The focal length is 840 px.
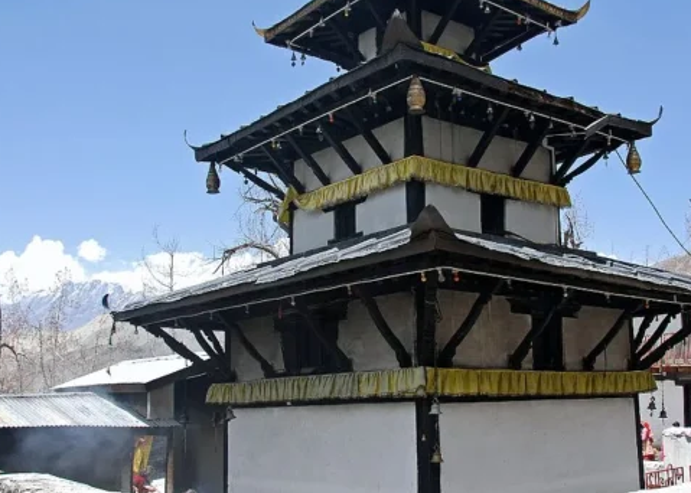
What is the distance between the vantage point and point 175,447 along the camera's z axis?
20321 mm

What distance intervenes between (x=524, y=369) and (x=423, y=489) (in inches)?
105

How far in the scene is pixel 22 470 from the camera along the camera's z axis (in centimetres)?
1824

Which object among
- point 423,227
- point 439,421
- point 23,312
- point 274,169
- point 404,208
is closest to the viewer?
point 423,227

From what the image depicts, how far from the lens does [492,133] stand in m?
12.9

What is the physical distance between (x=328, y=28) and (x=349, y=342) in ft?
21.2

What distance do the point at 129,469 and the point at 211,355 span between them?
23.2 feet

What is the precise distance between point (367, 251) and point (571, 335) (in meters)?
4.50

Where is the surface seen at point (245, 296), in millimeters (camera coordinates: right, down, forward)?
(-1424, 714, 12157)

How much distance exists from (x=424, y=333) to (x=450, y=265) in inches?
50.5

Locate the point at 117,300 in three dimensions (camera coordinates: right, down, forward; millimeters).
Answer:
(-4235, 1007, 15893)

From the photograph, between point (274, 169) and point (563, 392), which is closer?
point (563, 392)

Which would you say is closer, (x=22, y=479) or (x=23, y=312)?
(x=22, y=479)

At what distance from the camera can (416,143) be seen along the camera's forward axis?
12.7 meters

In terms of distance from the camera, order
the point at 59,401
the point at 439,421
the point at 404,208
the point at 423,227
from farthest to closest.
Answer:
the point at 59,401
the point at 404,208
the point at 439,421
the point at 423,227

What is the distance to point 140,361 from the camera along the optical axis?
78.8 ft

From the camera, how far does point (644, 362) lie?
13.7m

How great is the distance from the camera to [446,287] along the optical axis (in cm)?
1084

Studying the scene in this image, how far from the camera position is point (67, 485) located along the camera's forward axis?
8.83m

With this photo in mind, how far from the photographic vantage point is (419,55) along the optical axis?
11.5 meters

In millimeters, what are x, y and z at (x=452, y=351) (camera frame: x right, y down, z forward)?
(1346, 1317, 10518)

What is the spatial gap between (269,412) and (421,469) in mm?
3671

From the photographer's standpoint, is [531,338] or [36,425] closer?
[531,338]
